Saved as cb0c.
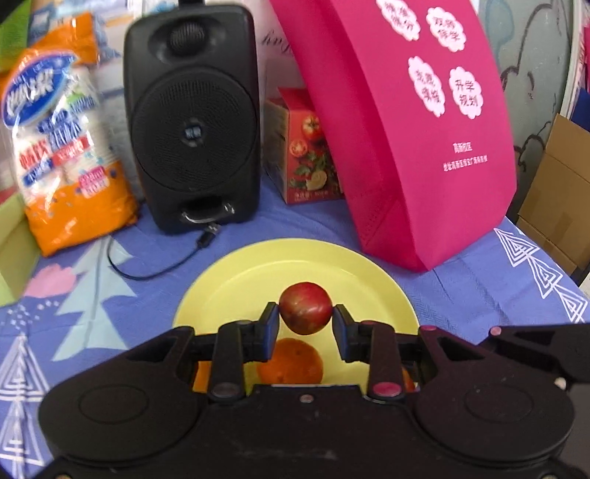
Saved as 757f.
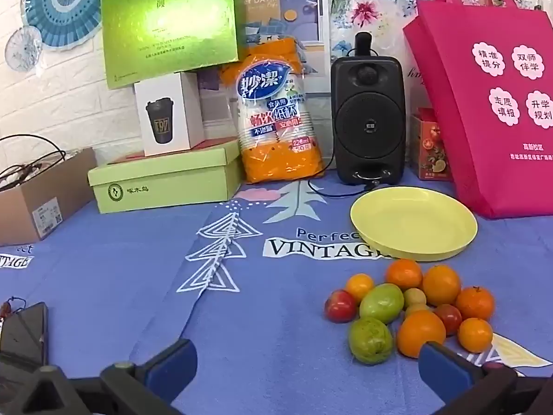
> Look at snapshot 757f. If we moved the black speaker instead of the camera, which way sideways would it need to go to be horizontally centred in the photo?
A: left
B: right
A: left
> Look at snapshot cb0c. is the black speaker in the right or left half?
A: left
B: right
A: left
